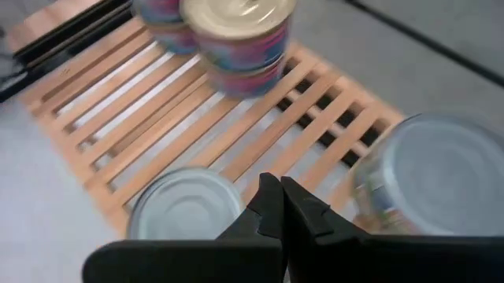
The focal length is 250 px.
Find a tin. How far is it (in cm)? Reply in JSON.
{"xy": [246, 85], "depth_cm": 22.8}
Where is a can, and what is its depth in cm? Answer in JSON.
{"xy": [240, 27], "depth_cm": 17.8}
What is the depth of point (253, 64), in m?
0.202
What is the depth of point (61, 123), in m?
0.259
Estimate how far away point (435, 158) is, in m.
0.157
